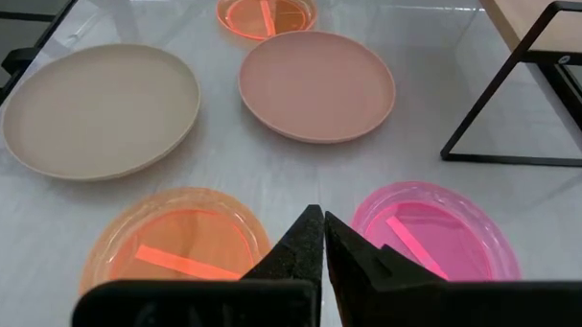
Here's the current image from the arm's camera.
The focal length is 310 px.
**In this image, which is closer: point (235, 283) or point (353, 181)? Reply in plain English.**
Closer: point (235, 283)

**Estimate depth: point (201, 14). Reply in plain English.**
48.0 cm from the camera.

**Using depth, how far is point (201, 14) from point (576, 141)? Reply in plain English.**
It's about 54.3 cm.

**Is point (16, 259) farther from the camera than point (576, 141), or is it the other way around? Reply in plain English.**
Point (576, 141), by depth.

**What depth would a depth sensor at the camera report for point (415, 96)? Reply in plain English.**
The camera is 41.2 cm from point (415, 96).

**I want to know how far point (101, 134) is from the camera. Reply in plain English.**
32.9 cm from the camera.

